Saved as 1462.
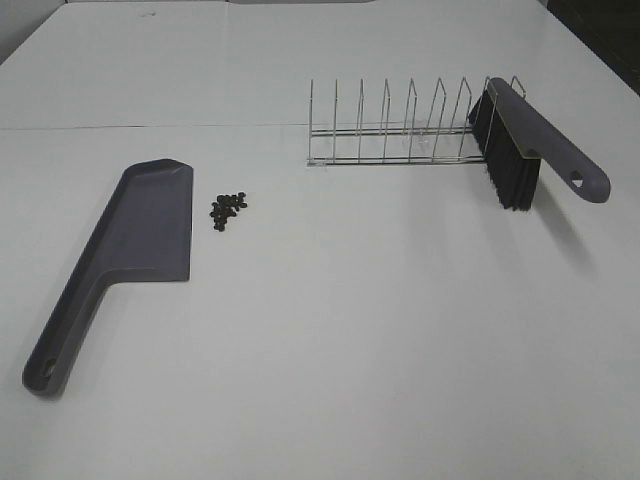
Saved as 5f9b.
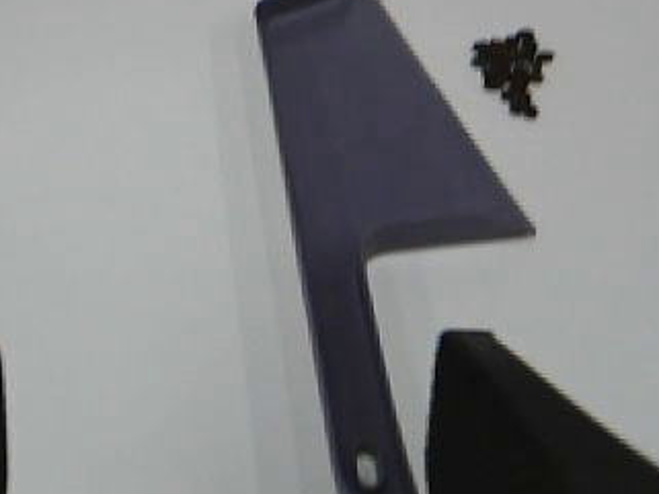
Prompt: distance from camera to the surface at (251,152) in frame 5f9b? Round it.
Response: Roughly 0.52 m

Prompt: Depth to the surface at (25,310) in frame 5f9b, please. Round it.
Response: Roughly 0.46 m

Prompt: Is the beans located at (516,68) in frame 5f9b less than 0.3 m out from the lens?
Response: No

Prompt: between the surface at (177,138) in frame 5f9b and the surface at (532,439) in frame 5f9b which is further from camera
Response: The surface at (177,138) in frame 5f9b

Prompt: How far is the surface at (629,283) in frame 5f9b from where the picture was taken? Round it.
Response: Roughly 0.47 m

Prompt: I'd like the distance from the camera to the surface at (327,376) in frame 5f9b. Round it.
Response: Roughly 0.43 m

